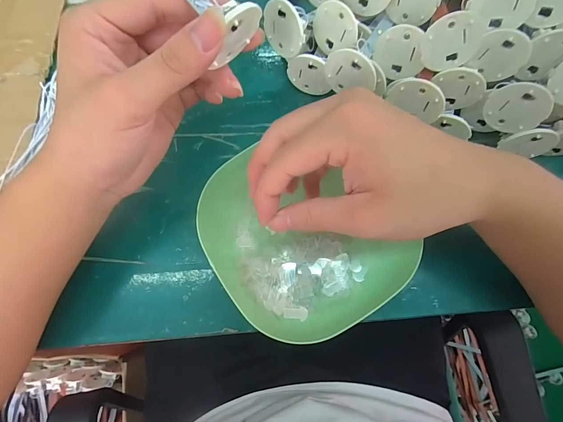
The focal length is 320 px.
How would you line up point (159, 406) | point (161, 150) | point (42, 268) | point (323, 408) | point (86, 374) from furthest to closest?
point (86, 374)
point (159, 406)
point (323, 408)
point (161, 150)
point (42, 268)

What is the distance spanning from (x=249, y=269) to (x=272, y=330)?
46mm

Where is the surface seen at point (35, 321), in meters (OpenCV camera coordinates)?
(-0.160, 0.072, 0.209)

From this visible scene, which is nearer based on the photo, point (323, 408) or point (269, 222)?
point (269, 222)

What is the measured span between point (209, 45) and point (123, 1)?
0.055m

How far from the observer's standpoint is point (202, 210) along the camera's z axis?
23.0cm

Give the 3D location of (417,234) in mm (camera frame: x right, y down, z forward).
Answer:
(69, 12, 164)

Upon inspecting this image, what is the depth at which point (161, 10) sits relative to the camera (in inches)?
6.55

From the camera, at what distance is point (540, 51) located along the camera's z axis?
21.9 centimetres

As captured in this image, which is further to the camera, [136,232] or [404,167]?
[136,232]

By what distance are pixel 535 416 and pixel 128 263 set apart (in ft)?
1.537

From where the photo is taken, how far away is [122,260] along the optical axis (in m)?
0.247

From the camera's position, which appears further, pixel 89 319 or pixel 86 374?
pixel 86 374

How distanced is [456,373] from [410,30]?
0.890 metres

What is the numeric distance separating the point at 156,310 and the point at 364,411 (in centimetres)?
26.6

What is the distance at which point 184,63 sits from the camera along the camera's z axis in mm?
147

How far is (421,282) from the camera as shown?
243mm

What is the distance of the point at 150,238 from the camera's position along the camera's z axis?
0.833ft

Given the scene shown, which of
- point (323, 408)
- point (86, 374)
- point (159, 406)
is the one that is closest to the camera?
point (323, 408)

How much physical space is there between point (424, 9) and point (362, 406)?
390mm

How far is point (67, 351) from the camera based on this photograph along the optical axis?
655 mm

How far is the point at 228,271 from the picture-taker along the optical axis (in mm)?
233

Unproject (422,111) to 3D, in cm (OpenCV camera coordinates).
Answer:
(10.0, -7.0, 22.9)
